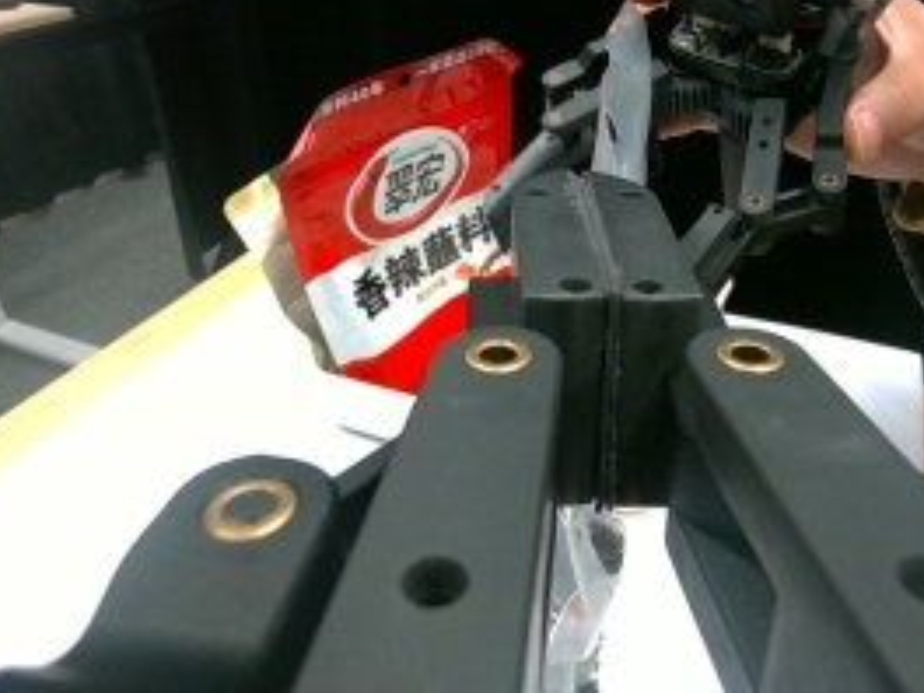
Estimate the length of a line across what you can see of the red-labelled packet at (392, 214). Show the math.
Actual size ~ 17.9 cm
Edge pixels: (383, 382), (400, 67)
Size in the image = sqrt((400 - 383)**2 + (382 - 67)**2) = 315 px
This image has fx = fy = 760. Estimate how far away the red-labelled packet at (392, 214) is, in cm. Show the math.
Depth = focal length * actual size / size in the image = 760 * 17.9 / 315 = 43.2 cm
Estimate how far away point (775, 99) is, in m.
0.253
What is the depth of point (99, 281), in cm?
198.0
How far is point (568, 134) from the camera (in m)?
0.270
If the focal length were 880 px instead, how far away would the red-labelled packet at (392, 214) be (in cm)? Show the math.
Depth = focal length * actual size / size in the image = 880 * 17.9 / 315 = 50.0 cm
